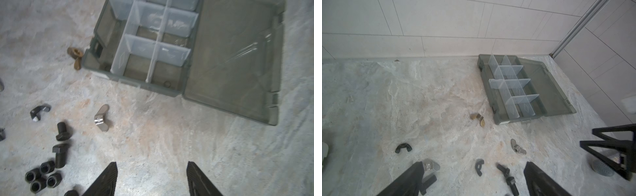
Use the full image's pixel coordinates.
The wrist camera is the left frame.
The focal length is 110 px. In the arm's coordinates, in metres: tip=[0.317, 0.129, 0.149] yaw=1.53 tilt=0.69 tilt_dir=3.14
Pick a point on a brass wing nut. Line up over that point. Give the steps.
Brass wing nut: at (75, 55)
Spot straight below the gripper: (152, 146)
Gap right in the image ~ -0.174 m
Gap up in the image ~ 0.186 m
Image right, in the arm's axes = (cos(yaw), sin(yaw)) = (cos(1.53), sin(1.53)) = (0.041, 0.999)
Image up, in the arm's axes = (-sin(yaw), cos(yaw)) = (-0.999, 0.041)
Move = gap right * image right + gap up * image up = -0.174 * (0.041, 0.999) + 0.186 * (-0.999, 0.041) = (-0.193, -0.166) m
Goal = tip + move = (0.317, 0.129) + (-0.193, -0.166) = (0.124, -0.037) m
Distance to move = sqrt((-0.193)**2 + (-0.166)**2) = 0.255 m
Lined up before moving (within 0.02 m)? 0.255 >= 0.02, so no
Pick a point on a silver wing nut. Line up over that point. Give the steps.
Silver wing nut: at (101, 118)
Spot straight below the gripper: (152, 146)
Gap right in the image ~ -0.104 m
Gap up in the image ~ 0.053 m
Image right, in the arm's axes = (cos(yaw), sin(yaw)) = (cos(1.53), sin(1.53)) = (0.041, 0.999)
Image up, in the arm's axes = (-sin(yaw), cos(yaw)) = (-0.999, 0.041)
Move = gap right * image right + gap up * image up = -0.104 * (0.041, 0.999) + 0.053 * (-0.999, 0.041) = (-0.057, -0.102) m
Goal = tip + move = (0.317, 0.129) + (-0.057, -0.102) = (0.260, 0.027) m
Distance to move = sqrt((-0.057)**2 + (-0.102)**2) = 0.117 m
Lined up before moving (within 0.02 m)? 0.117 >= 0.02, so no
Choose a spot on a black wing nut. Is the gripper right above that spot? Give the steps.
Black wing nut: at (39, 112)
Spot straight below the gripper: (152, 146)
Gap right in the image ~ -0.254 m
Gap up in the image ~ 0.070 m
Image right, in the arm's axes = (cos(yaw), sin(yaw)) = (cos(1.53), sin(1.53)) = (0.041, 0.999)
Image up, in the arm's axes = (-sin(yaw), cos(yaw)) = (-0.999, 0.041)
Move = gap right * image right + gap up * image up = -0.254 * (0.041, 0.999) + 0.070 * (-0.999, 0.041) = (-0.080, -0.251) m
Goal = tip + move = (0.317, 0.129) + (-0.080, -0.251) = (0.237, -0.122) m
Distance to move = sqrt((-0.080)**2 + (-0.251)**2) = 0.263 m
Lined up (within 0.02 m)? 0.263 >= 0.02, so no
